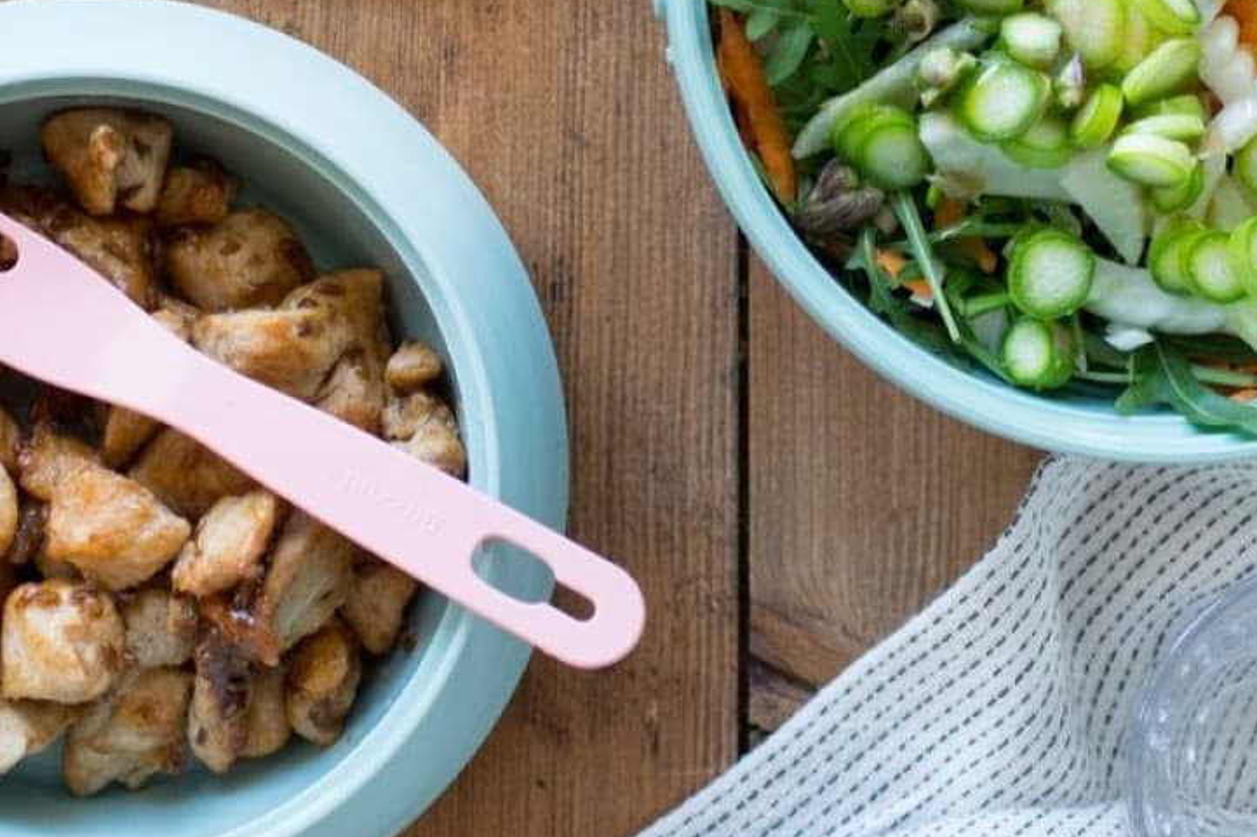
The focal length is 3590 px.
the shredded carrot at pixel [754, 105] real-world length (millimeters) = 37
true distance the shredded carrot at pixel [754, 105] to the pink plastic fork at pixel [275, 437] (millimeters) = 108
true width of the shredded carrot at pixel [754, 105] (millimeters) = 7
